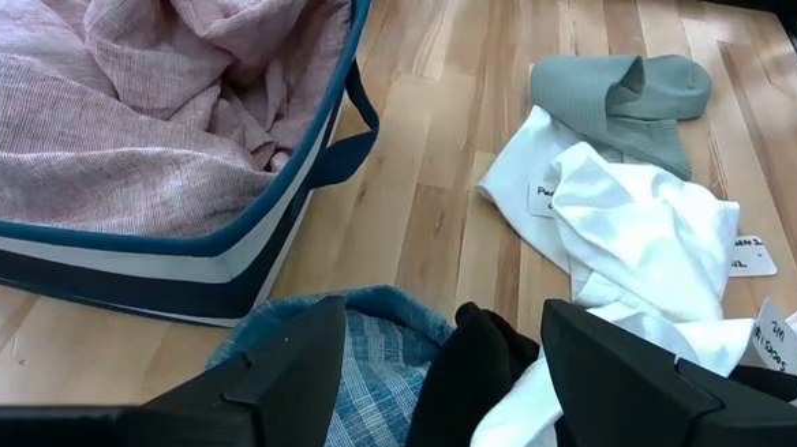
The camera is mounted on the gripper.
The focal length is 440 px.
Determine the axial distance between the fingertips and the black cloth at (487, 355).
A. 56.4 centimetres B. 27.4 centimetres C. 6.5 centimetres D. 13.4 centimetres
C
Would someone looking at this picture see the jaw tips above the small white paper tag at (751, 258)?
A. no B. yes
A
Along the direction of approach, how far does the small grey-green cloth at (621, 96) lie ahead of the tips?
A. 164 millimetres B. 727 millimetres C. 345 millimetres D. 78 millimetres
C
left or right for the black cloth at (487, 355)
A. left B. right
B
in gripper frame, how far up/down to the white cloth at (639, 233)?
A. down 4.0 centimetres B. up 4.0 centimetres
A
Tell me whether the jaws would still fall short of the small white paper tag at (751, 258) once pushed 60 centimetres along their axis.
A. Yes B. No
B
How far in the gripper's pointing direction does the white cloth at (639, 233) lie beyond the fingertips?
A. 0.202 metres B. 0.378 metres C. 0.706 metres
A
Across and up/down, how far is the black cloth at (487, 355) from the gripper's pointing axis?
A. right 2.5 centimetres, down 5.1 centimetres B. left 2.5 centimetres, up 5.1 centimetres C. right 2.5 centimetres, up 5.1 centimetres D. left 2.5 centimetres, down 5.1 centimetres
A
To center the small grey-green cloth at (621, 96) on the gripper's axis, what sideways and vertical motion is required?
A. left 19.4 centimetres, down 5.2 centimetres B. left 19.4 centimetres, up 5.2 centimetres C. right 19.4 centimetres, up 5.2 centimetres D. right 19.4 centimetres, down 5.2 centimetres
C
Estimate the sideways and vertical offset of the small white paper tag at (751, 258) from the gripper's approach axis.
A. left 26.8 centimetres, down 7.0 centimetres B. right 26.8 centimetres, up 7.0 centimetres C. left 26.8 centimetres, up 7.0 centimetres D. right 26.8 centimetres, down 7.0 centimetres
D
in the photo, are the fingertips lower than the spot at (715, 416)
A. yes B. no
B
